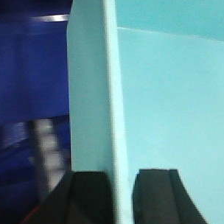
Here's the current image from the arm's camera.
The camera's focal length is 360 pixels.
Operator: How far apart are the spot at pixel column 177, row 174 and the spot at pixel column 130, row 33 in real space, point to point?
Robot: about 14.7 cm
Operator: Please tell me the depth of the spot at pixel column 91, row 191 as seen from the camera.
Robot: about 10.3 cm
Operator: Work out how far the spot at pixel column 25, row 119 is from the spot at pixel column 91, row 191.
Robot: about 47.3 cm
